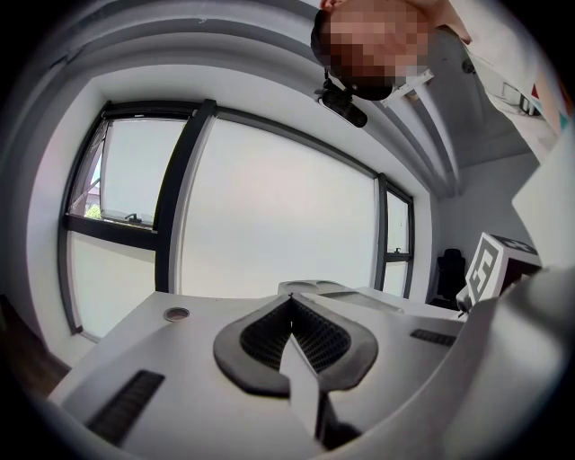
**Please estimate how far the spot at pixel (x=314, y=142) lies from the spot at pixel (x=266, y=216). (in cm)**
68.3 cm.

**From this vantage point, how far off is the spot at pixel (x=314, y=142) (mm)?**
925 mm.

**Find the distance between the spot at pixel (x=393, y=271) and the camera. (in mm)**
1340 mm.

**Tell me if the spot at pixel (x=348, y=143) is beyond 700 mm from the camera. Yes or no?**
Yes.

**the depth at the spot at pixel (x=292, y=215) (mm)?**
869 mm.

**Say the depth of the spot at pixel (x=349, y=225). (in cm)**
107.9 cm.

